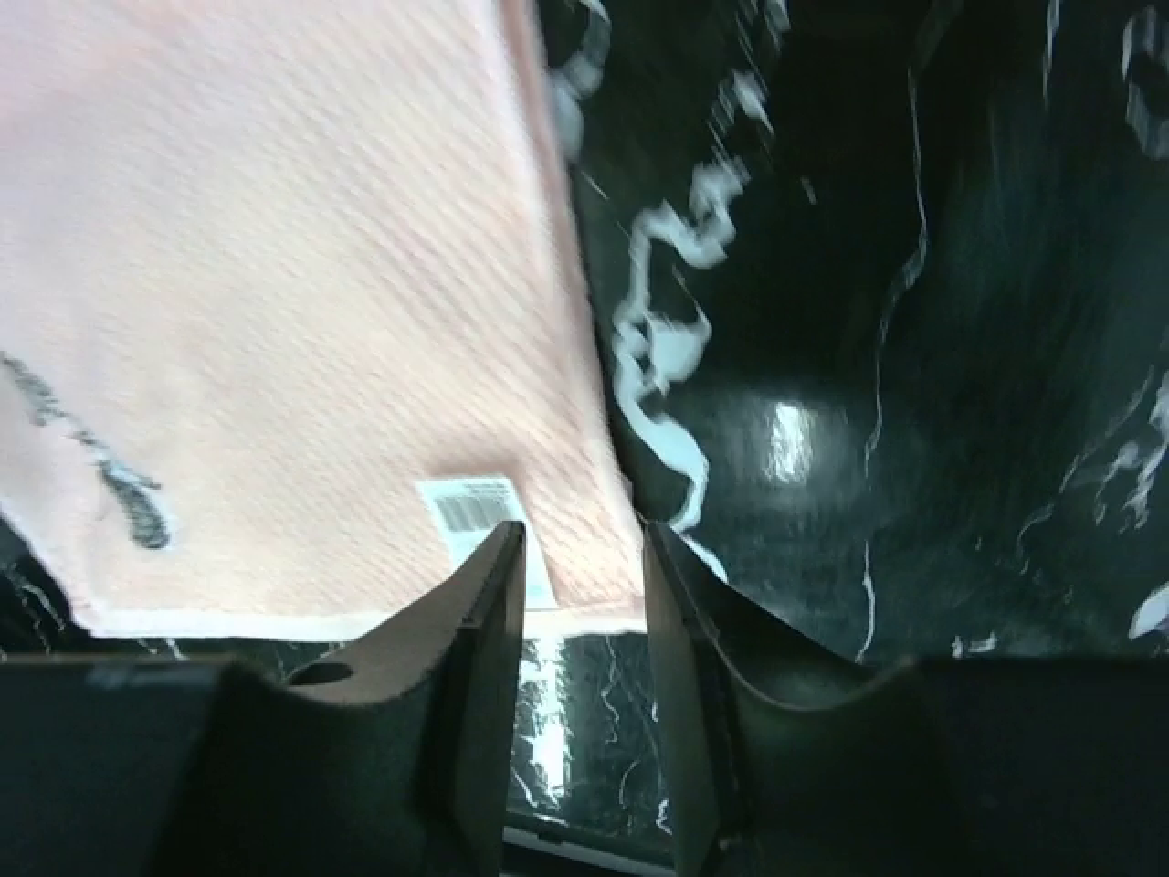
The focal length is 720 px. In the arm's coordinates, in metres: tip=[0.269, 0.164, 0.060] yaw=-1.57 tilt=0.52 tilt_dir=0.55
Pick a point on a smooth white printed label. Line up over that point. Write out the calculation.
Smooth white printed label: at (468, 507)
Going straight down, the gripper lands at: (642, 436)
Offset right in the image ≈ -0.054 m
Offset up in the image ≈ -0.029 m
Image right, in the arm's axes = (cos(yaw), sin(yaw)) = (cos(-1.57), sin(-1.57)) = (0.001, -1.000)
Image up, in the arm's axes = (-sin(yaw), cos(yaw)) = (1.000, 0.001)
Move = offset right · image right + offset up · image up = -0.054 · (0.001, -1.000) + (-0.029) · (1.000, 0.001) = (-0.029, 0.054) m
Goal = tip + move = (0.269, 0.164) + (-0.029, 0.054) = (0.240, 0.218) m
Distance to move = √((-0.029)² + 0.054²) = 0.061 m
Lined up to begin with (within 0.02 m)? 0.061 ≥ 0.02, so no
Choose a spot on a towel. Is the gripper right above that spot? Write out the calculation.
Towel: at (298, 355)
Going straight down, the gripper lands at: (642, 436)
Offset right in the image ≈ -0.104 m
Offset up in the image ≈ 0.017 m
Image right, in the arm's axes = (cos(yaw), sin(yaw)) = (cos(-1.57), sin(-1.57)) = (0.001, -1.000)
Image up, in the arm's axes = (-sin(yaw), cos(yaw)) = (1.000, 0.001)
Move = offset right · image right + offset up · image up = -0.104 · (0.001, -1.000) + 0.017 · (1.000, 0.001) = (0.017, 0.104) m
Goal = tip + move = (0.269, 0.164) + (0.017, 0.104) = (0.286, 0.268) m
Distance to move = √(0.017² + 0.104²) = 0.105 m
Lined up (within 0.02 m)? 0.105 ≥ 0.02, so no
